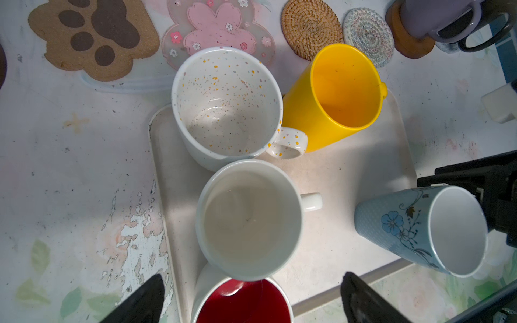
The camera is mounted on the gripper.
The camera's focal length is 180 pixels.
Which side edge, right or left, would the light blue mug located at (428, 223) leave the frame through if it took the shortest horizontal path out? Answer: right
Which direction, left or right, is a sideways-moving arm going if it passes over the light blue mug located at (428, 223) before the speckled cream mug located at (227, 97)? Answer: left
